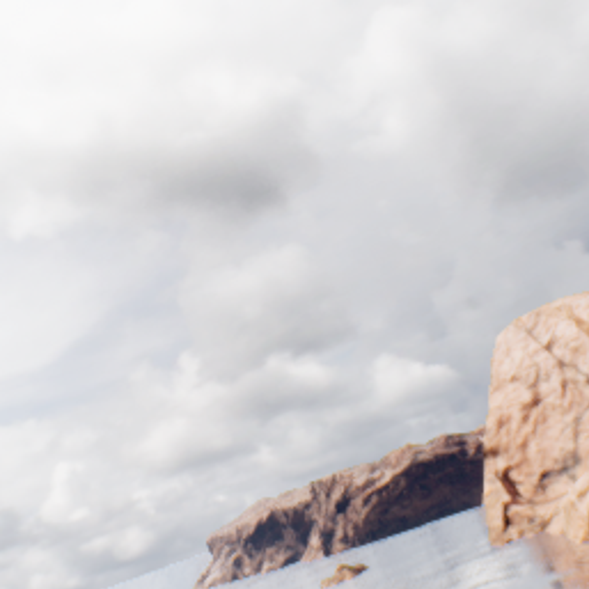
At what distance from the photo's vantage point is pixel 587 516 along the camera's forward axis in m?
87.6

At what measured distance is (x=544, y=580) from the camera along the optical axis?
7606 cm

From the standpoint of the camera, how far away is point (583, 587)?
68.5 metres

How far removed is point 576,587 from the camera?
2726 inches

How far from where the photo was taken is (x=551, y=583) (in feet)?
243
